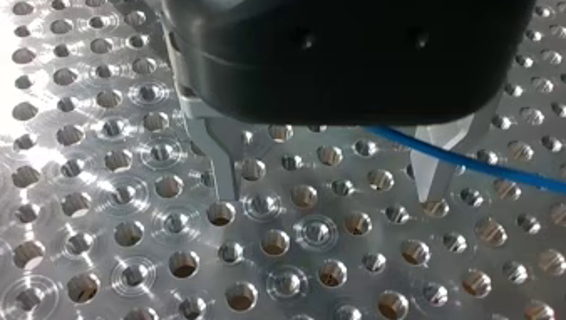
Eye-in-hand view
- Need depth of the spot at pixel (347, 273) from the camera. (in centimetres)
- 15.6 centimetres
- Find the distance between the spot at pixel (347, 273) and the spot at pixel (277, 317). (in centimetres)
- 2.6 centimetres
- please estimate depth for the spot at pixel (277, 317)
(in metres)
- 0.147 metres
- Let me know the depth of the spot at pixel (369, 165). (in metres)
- 0.180 metres
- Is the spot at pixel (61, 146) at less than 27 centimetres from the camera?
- Yes
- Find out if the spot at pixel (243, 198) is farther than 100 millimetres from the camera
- Yes
